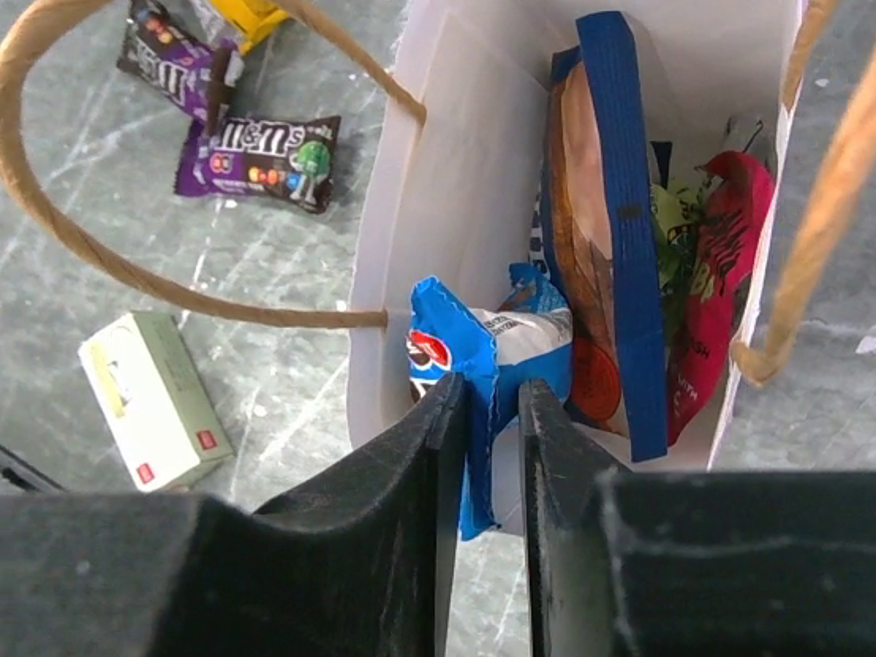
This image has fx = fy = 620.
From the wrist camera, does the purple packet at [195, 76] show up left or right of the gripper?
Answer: left
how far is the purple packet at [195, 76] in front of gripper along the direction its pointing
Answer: 27.7 cm
